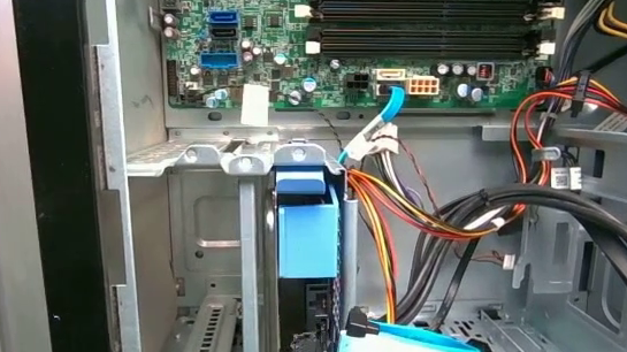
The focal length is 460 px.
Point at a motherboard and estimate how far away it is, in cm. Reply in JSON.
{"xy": [320, 8], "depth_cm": 27.6}
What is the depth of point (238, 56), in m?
0.285
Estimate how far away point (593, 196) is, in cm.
25.7
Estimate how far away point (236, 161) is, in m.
0.155
